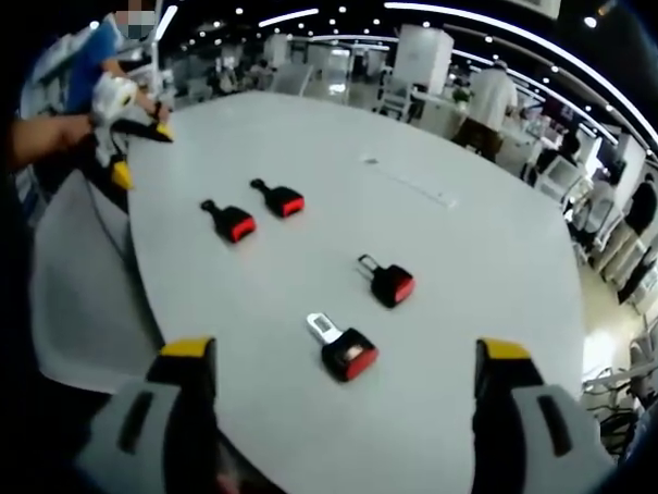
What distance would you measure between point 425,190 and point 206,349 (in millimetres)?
586

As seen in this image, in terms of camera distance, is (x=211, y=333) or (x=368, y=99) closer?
(x=211, y=333)

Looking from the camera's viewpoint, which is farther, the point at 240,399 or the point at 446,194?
the point at 446,194

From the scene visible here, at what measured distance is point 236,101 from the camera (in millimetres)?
1301

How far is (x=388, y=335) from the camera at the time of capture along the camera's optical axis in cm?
27.0

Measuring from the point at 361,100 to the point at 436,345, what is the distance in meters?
4.496

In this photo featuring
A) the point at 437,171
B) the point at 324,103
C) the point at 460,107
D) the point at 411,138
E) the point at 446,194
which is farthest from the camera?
the point at 460,107

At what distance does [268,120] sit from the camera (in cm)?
89.6

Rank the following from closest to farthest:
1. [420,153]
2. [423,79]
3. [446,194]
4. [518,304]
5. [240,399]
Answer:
[240,399] → [518,304] → [446,194] → [420,153] → [423,79]

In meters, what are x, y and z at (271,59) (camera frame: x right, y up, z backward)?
(-1.258, 4.016, -3.591)

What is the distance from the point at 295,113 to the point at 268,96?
701mm

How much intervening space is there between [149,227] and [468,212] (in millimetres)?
733

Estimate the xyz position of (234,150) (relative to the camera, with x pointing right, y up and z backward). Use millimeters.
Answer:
(-297, 299, -630)

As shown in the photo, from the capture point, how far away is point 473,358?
9.63 inches

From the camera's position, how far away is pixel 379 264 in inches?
13.43

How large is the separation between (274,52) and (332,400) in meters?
5.538

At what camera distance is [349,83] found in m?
3.693

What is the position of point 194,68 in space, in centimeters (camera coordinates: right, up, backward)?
(-297.1, 387.8, -318.3)

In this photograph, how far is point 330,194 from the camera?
18.98 inches

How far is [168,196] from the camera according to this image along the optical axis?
0.445 metres

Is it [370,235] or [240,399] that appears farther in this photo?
[370,235]

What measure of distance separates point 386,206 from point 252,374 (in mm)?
398

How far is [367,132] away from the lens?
2.769 feet
